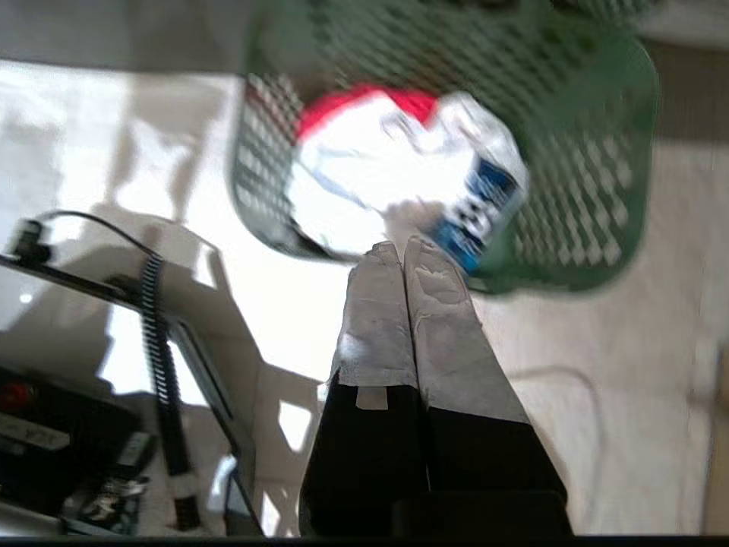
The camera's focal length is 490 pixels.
> Given the point at (553, 49) and the point at (81, 23), return the one farther from the camera. Use a full sentence.
Seen from the camera, of the point at (553, 49) and the point at (81, 23) the further one is the point at (81, 23).
> Given the point at (320, 209) and the point at (614, 333), return the one farther from the camera. Use a full sentence.
Seen from the camera, of the point at (320, 209) and the point at (614, 333) the further one is the point at (614, 333).
> What's the distance to the point at (610, 337) from the camera position, in cm? Use a full sentence.
The point at (610, 337) sits 77 cm from the camera.
> What's the distance to the point at (133, 116) from the camera position, in cm? Use a full sentence.
The point at (133, 116) lies at roughly 76 cm from the camera.
> Please tell me the depth of the point at (680, 431) as seen from the camera. Use cm. Use a full sentence.
The scene depth at the point at (680, 431) is 77 cm.
> Find the distance between the point at (614, 333) and the point at (610, 337). Use cm. Use a full sentence.
The segment joining the point at (614, 333) and the point at (610, 337) has a length of 1 cm.
